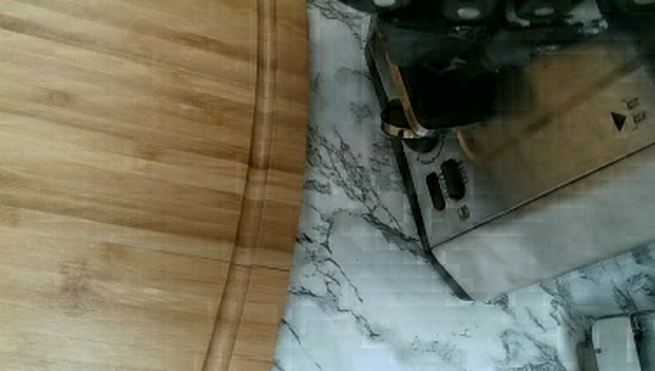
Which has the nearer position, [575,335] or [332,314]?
[332,314]

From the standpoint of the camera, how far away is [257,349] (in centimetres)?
21.8

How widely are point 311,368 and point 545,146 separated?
139 millimetres

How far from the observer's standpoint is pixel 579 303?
0.285m

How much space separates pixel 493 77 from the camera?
0.593ft

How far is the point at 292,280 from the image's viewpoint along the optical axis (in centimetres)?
24.8

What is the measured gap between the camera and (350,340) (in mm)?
247

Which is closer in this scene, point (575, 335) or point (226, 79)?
point (226, 79)

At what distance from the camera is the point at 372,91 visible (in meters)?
0.291

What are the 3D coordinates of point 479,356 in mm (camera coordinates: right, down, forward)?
(74, 83, 261)

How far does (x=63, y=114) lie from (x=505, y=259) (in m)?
0.186

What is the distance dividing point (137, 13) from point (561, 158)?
19.2cm

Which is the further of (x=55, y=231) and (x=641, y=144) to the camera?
(x=55, y=231)

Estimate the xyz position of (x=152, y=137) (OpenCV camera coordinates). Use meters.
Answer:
(-0.074, -0.020, 0.232)

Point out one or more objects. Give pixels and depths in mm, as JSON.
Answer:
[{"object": "toaster", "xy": [563, 172], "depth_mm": 162}]

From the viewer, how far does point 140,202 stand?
223 millimetres

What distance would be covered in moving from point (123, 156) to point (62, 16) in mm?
69

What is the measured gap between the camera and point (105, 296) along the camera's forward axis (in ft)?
0.685
